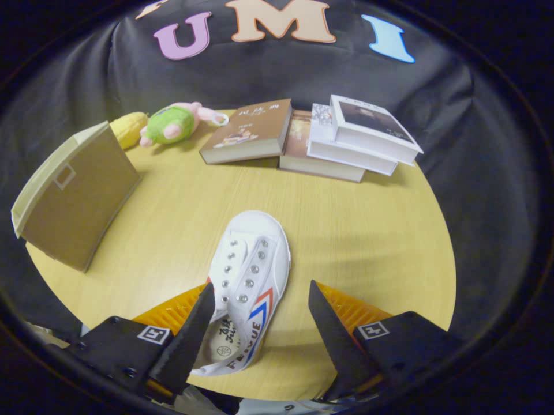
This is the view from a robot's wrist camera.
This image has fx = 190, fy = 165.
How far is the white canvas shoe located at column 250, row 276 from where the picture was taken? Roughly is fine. approximately 18 centimetres
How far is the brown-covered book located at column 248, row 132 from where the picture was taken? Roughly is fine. approximately 34 centimetres
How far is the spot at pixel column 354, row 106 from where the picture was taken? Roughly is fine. approximately 36 centimetres
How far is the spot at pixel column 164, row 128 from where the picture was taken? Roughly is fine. approximately 35 centimetres
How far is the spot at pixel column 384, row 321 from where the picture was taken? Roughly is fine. approximately 7 centimetres
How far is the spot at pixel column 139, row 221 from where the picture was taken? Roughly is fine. approximately 28 centimetres
